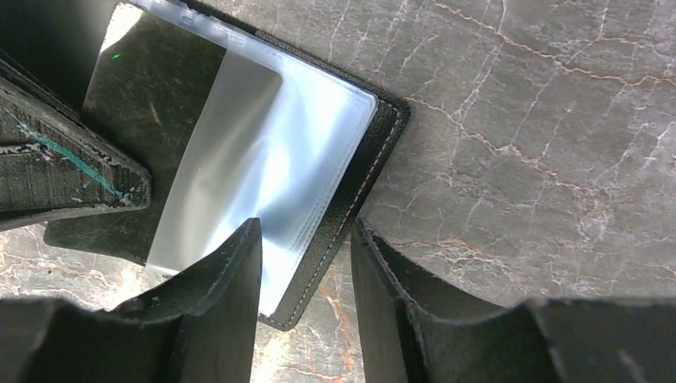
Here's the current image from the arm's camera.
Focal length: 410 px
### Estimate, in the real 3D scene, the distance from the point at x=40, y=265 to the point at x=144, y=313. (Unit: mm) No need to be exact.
about 142 mm

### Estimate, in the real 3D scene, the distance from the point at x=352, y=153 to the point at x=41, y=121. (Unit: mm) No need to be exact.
about 94 mm

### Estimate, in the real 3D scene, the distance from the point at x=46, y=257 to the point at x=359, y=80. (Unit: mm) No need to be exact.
about 150 mm

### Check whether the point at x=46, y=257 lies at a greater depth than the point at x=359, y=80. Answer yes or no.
yes

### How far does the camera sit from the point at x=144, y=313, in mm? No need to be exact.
about 66 mm

